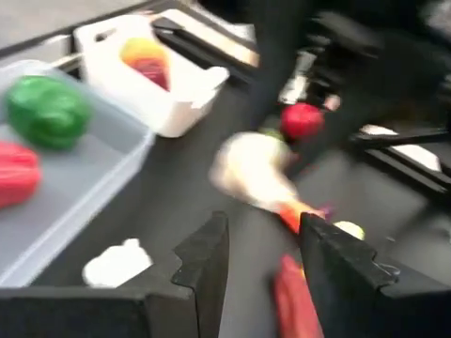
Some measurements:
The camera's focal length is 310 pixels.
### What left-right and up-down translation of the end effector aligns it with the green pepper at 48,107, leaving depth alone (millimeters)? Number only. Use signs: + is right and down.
(-223, -8)

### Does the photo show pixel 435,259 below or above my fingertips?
below

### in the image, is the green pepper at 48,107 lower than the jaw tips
no

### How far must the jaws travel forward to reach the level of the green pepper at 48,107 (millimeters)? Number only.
245

